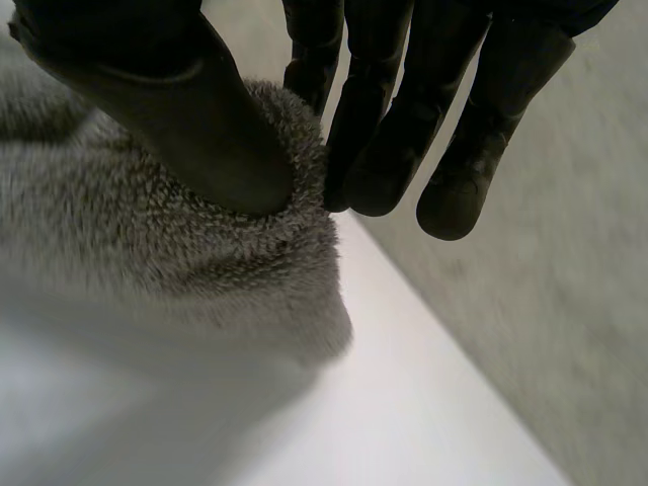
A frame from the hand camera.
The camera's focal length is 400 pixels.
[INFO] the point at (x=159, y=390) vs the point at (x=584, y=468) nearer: point at (x=159, y=390)
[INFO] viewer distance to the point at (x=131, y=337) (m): 0.315
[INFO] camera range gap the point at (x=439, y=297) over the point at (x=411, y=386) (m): 0.154
